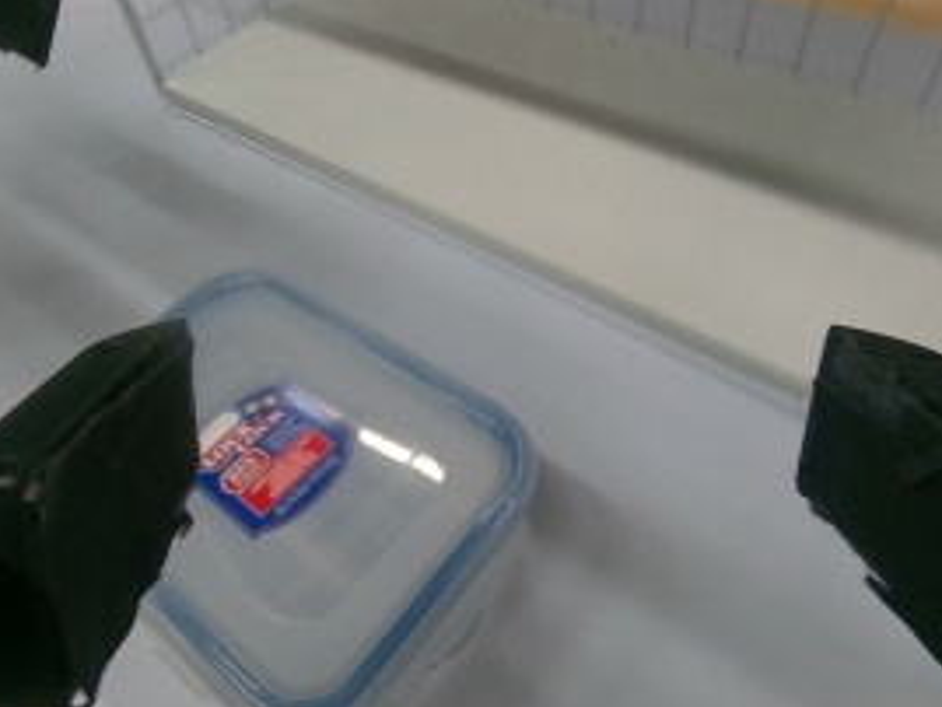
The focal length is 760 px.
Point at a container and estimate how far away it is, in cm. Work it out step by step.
Location: (337, 495)
Opposite edges: (210, 697), (387, 343)
Apparent span = √((387 - 210)² + (697 - 343)²) = 396 px
Physical span ≈ 9.8 cm
Distance from the camera = focal length × physical span / apparent span = 760 × 9.8 / 396 = 18.8 cm
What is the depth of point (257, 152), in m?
0.36
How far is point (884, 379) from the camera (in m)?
0.08
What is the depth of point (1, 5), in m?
0.22
